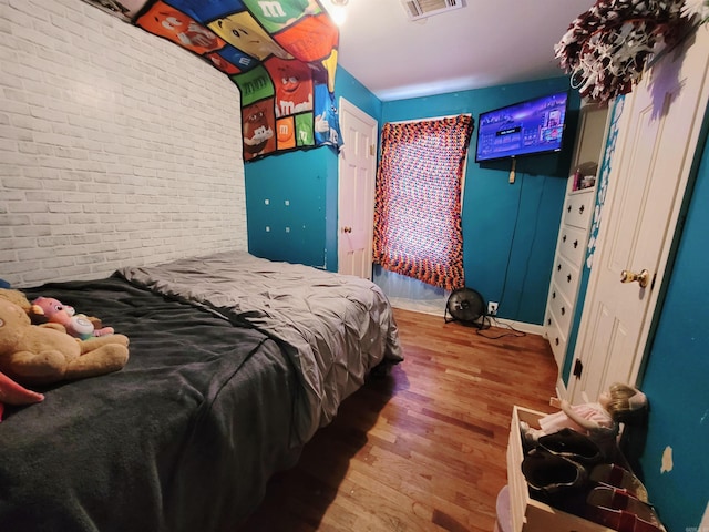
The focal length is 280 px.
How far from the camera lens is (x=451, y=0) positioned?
65.6 inches

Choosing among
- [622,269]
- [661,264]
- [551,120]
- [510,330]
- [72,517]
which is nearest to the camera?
[72,517]

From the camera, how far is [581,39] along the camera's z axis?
1.03 meters

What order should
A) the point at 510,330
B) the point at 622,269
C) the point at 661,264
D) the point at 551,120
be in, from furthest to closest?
the point at 510,330
the point at 551,120
the point at 622,269
the point at 661,264

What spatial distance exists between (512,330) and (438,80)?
2.64 m

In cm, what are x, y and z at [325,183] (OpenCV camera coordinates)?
(-26, -74, 253)

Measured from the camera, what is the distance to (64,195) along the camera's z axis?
65.8 inches

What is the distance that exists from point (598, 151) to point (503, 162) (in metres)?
0.74

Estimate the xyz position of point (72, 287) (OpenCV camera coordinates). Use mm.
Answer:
(-1533, 117, 1523)

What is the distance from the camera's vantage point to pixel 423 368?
223cm

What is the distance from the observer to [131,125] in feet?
6.36

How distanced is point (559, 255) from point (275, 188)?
9.10 ft

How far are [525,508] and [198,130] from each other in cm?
303

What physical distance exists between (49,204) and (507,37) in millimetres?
3171

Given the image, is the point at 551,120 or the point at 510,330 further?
the point at 510,330

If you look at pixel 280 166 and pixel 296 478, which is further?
pixel 280 166

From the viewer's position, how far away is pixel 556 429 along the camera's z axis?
1020mm

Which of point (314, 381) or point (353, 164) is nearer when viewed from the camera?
point (314, 381)

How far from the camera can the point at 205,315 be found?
1.33 m

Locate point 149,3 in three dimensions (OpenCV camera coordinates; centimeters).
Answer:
(-127, -162, 173)

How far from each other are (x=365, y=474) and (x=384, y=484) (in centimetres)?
10

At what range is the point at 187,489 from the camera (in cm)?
79

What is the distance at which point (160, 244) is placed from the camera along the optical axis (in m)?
2.20
